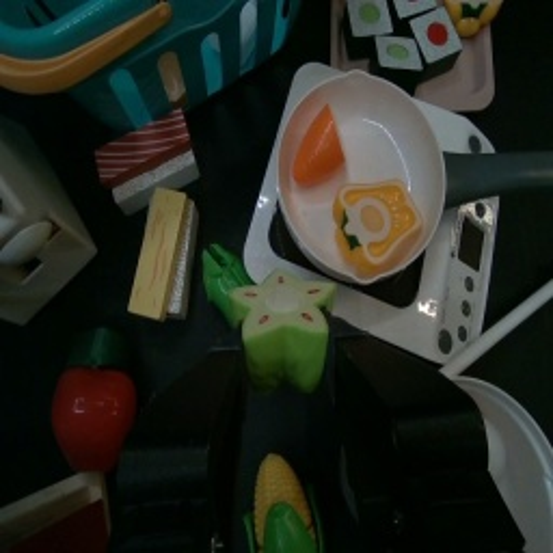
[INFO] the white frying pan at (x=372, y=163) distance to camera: 0.256 m
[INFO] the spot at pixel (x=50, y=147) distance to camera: 0.311 m
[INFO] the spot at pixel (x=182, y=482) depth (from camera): 0.069 m
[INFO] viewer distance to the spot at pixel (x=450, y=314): 0.263 m
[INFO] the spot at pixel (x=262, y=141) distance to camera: 0.313 m
